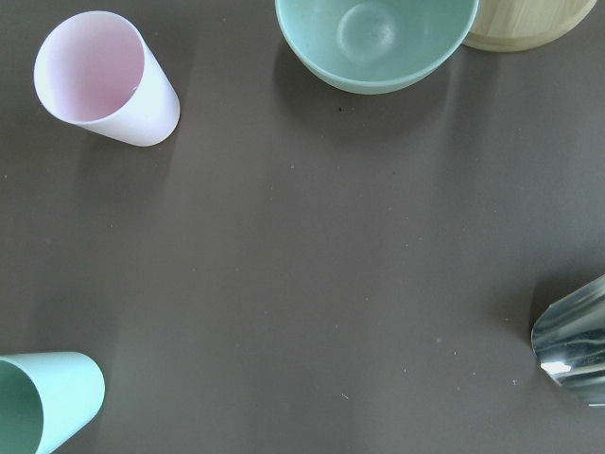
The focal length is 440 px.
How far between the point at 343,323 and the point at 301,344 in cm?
3.6

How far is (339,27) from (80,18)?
185mm

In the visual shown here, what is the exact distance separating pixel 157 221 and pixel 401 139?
0.661ft

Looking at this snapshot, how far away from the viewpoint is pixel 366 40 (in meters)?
0.341

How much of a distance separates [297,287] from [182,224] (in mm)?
103

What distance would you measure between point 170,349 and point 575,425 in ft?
0.962

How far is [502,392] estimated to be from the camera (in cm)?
30.5

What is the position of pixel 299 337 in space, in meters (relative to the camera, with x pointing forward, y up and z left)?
(0.325, -0.083, 0.003)

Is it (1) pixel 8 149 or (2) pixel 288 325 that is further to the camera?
(1) pixel 8 149

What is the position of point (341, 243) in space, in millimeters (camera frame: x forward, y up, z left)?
(330, -14, -29)

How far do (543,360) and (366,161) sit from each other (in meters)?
0.188

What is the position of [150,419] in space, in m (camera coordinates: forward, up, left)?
(0.331, -0.147, 0.116)

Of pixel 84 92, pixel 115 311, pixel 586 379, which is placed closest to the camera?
pixel 586 379

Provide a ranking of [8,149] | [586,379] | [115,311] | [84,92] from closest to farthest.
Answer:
[586,379], [84,92], [115,311], [8,149]

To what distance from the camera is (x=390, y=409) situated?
1.025ft

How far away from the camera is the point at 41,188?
1.191 feet

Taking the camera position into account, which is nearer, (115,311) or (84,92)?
(84,92)

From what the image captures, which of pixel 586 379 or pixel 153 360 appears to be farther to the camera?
pixel 153 360

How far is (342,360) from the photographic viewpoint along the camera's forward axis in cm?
32.0

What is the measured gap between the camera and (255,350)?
1.076 ft

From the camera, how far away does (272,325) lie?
329mm

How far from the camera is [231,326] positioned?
332 millimetres

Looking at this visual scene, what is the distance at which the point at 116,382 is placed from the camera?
0.337 meters
